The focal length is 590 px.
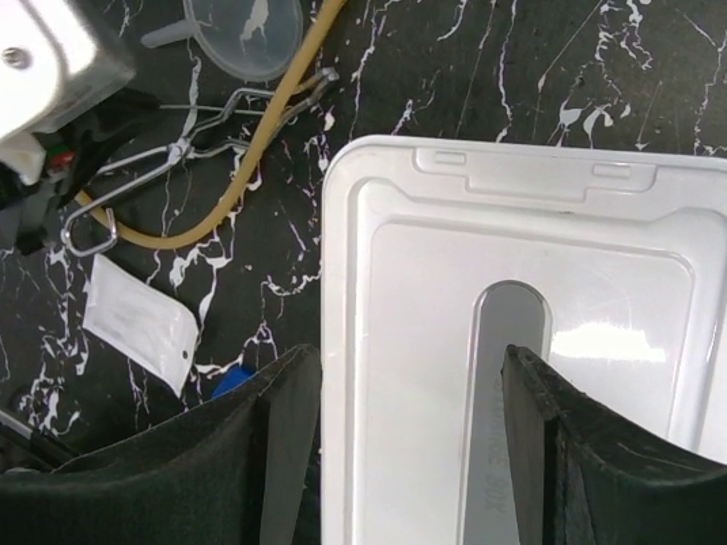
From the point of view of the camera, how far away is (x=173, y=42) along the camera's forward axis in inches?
13.96

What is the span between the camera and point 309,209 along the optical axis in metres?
0.333

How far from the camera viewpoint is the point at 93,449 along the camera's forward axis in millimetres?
475

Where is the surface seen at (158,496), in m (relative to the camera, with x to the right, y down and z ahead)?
(-0.021, 0.024, 0.064)

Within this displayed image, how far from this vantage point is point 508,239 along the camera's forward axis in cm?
26.6

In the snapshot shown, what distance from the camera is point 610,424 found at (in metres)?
0.086

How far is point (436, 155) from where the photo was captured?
0.903ft

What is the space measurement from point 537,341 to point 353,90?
15.6 centimetres

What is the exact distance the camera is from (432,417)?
0.302 metres

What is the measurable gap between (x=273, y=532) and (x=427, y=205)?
7.84 inches

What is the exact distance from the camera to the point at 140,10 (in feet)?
1.185

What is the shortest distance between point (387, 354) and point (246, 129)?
14.8 cm

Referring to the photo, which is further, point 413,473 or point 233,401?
point 413,473

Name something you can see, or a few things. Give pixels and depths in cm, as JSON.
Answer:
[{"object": "white lid", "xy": [677, 296], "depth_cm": 23.4}]

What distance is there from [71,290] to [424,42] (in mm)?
311

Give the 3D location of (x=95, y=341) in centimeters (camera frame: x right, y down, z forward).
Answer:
(-18.9, 5.0, 44.5)

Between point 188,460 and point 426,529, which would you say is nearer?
point 188,460

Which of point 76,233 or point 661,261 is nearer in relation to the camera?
point 661,261
